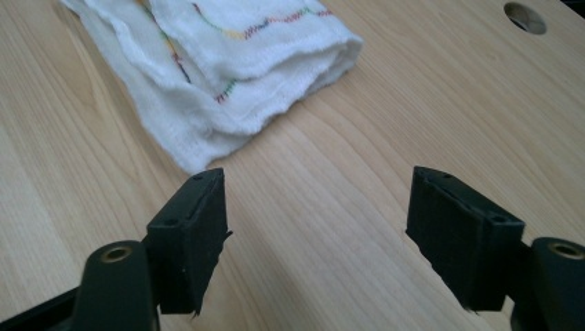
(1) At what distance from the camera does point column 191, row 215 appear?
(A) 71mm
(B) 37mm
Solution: (A)
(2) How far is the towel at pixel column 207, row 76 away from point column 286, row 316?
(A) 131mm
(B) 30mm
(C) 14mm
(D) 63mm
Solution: (A)
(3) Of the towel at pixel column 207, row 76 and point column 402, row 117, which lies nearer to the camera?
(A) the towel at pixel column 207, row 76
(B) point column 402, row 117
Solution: (A)
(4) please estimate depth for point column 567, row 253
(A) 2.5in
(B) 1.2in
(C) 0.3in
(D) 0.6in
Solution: (A)
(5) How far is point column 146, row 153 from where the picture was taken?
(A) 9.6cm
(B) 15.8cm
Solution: (B)
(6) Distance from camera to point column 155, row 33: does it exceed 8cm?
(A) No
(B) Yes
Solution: (B)
